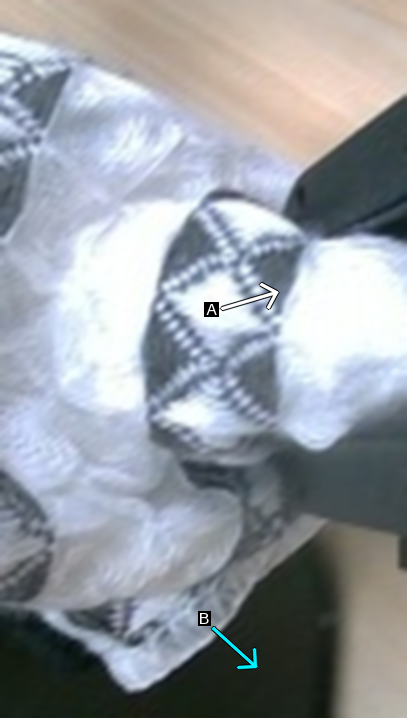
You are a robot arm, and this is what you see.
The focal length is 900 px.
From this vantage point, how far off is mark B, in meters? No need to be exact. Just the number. 0.14
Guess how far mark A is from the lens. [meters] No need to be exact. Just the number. 0.08
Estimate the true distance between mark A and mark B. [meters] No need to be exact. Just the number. 0.08
